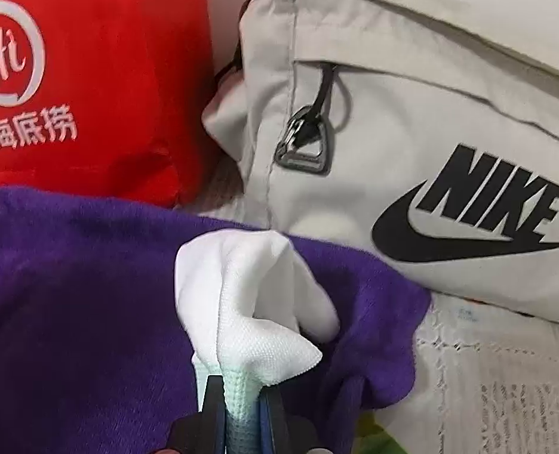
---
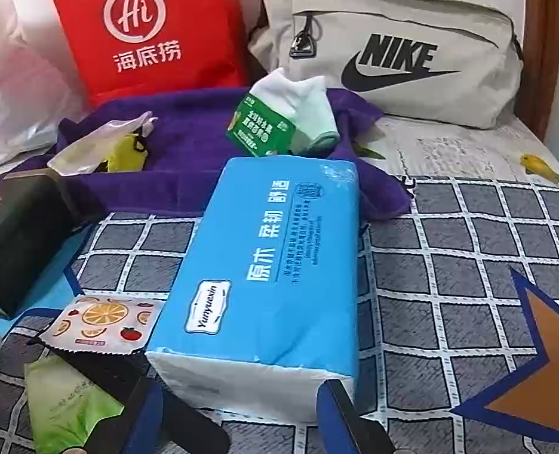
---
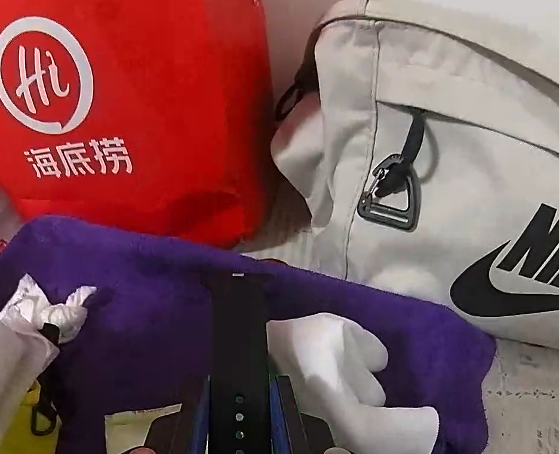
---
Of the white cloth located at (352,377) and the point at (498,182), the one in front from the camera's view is the white cloth located at (352,377).
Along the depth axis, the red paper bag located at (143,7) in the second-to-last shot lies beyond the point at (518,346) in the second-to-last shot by 20 cm.
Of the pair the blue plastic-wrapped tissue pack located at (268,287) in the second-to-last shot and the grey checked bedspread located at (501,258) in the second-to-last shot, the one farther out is the grey checked bedspread.
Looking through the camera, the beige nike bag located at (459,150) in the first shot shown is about 18 cm away.
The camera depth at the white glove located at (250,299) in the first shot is 11 cm.
